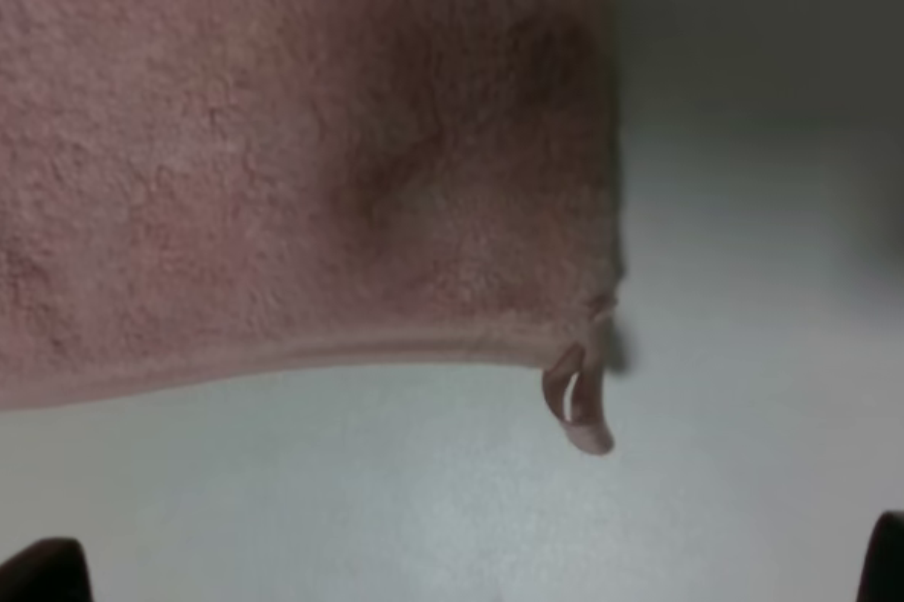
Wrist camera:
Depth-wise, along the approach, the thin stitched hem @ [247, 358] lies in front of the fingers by 7 centimetres.
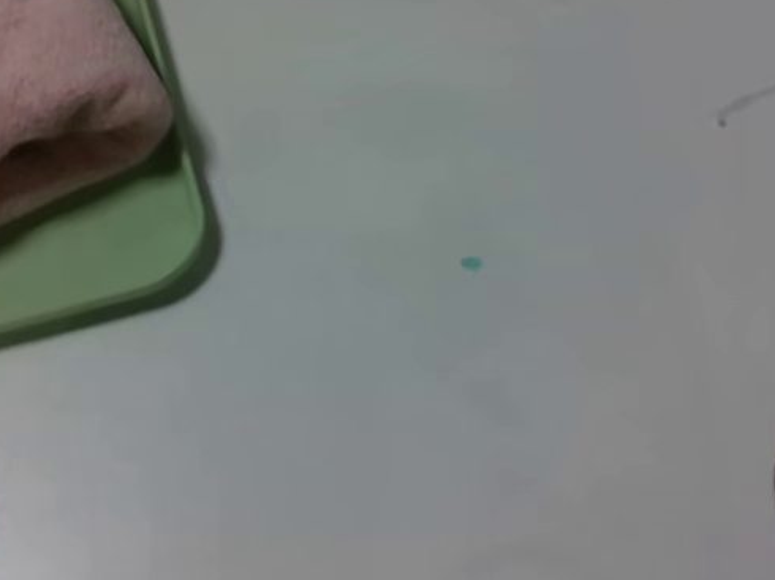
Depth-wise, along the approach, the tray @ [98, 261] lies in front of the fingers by 24 centimetres.
